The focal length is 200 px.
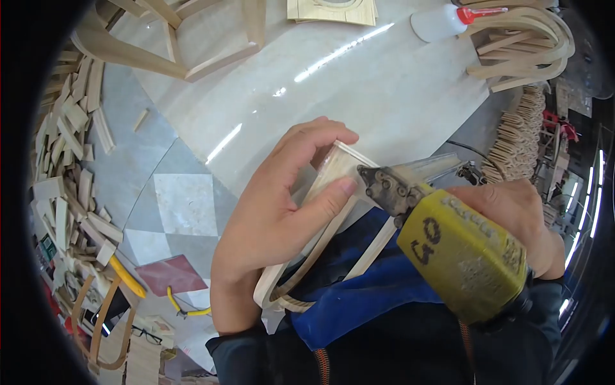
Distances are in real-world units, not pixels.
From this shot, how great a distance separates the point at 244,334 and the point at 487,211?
1.146 ft

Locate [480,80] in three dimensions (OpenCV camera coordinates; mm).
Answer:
(375, -274, 321)

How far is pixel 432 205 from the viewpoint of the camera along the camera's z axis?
10.1 centimetres

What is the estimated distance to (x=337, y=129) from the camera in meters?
0.163

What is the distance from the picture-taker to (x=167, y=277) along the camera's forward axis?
26.7 centimetres

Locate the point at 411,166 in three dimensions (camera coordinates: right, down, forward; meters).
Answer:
(0.073, -0.022, 0.162)

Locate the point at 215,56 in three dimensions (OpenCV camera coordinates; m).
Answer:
(-0.132, -0.157, 0.160)

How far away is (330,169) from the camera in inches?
6.57

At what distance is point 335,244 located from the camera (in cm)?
33.3

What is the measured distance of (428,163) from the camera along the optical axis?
178mm

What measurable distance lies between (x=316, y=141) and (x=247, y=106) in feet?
0.455

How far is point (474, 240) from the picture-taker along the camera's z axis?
0.077 m

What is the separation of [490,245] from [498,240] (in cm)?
1.1

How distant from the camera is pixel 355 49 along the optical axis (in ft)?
0.754

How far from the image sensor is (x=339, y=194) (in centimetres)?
15.8
